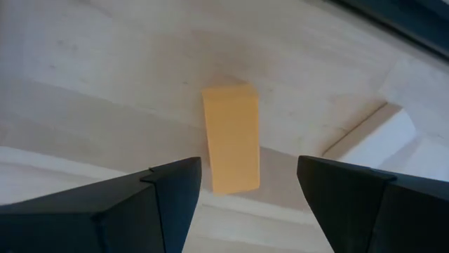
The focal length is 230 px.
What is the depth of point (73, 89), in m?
0.127
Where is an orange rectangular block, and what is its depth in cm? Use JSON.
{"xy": [231, 100], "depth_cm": 12.0}
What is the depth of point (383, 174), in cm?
6.7
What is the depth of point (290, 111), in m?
0.159
